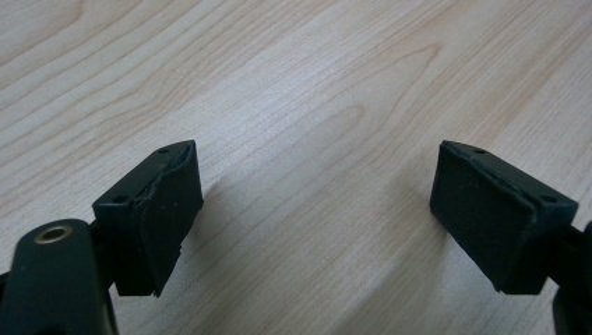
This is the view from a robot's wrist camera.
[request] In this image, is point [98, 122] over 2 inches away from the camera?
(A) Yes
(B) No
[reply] (A)
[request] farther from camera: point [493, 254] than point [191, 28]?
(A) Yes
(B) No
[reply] (B)
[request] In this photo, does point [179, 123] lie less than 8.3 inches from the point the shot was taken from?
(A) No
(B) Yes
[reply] (B)
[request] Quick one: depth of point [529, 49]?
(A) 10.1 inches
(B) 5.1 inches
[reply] (B)
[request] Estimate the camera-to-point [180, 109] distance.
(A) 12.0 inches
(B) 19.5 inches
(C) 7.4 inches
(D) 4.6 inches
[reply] (D)
